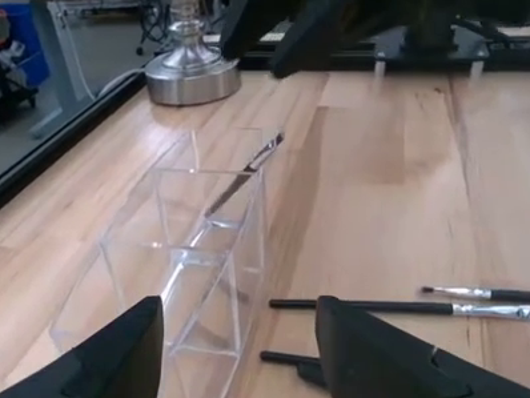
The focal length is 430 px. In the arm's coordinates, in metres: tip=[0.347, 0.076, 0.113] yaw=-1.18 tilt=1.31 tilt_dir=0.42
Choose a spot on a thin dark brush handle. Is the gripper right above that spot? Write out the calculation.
Thin dark brush handle: at (502, 294)
Going straight down, the gripper lands: below the picture
Offset right in the picture ≈ 0.154 m
Offset up in the picture ≈ 0.108 m
Picture right, in the arm's axes = (cos(yaw), sin(yaw)) = (cos(-1.18), sin(-1.18)) = (0.381, -0.925)
Picture up, in the arm's axes = (-sin(yaw), cos(yaw)) = (0.925, 0.381)
Move = offset right × picture right + offset up × picture up = 0.154 × (0.381, -0.925) + 0.108 × (0.925, 0.381) = (0.159, -0.101) m
Goal = tip + move = (0.347, 0.076) + (0.159, -0.101) = (0.506, -0.025) m
Distance to move = √(0.159² + (-0.101)²) = 0.188 m
Lined up (within 0.02 m)? 0.188 ≥ 0.02, so no
